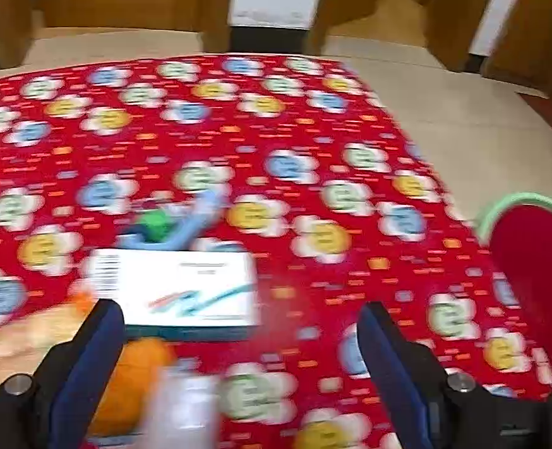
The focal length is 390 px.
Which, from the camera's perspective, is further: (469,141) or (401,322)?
(469,141)

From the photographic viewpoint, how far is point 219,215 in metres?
0.263

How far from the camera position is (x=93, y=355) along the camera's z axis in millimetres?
87

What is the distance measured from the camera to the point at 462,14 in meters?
1.701

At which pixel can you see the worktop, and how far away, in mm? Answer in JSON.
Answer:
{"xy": [313, 114], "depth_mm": 363}

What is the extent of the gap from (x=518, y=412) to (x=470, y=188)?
4.472 feet

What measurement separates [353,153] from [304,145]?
45 mm

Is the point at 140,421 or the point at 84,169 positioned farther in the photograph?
the point at 84,169

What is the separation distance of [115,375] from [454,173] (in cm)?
136.5

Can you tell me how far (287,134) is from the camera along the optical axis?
33.7cm

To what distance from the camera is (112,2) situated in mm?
1408

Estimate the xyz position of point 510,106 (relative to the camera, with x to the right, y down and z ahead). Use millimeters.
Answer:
(1319, -628, 1809)

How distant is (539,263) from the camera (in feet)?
1.408

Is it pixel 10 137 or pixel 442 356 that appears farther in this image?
pixel 10 137

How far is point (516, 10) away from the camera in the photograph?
5.247 ft

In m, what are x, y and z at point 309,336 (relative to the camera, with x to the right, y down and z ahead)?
(0.020, 0.066, 0.222)

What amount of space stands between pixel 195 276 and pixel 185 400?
0.074 meters

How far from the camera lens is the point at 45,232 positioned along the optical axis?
22.7 cm
